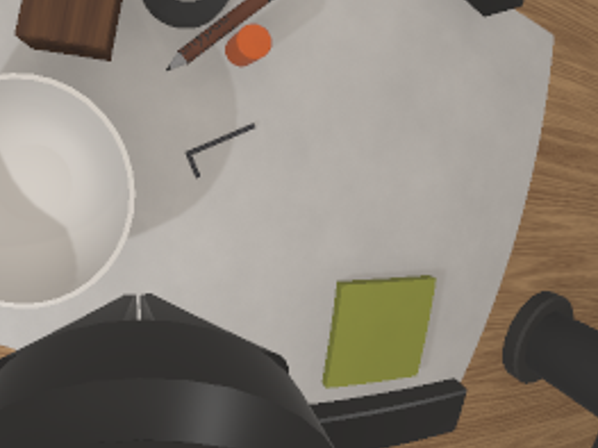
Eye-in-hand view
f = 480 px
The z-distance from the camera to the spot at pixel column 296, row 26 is 12.4 in.
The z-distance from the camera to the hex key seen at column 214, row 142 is 12.1 in.
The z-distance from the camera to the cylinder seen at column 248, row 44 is 10.6 in.
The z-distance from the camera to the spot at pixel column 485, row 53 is 14.7 in.
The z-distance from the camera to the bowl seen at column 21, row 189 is 10.6 in.
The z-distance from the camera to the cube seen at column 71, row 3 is 8.5 in.
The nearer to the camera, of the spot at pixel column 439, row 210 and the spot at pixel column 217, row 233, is the spot at pixel column 217, row 233.
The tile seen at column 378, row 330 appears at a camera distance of 14.7 in.
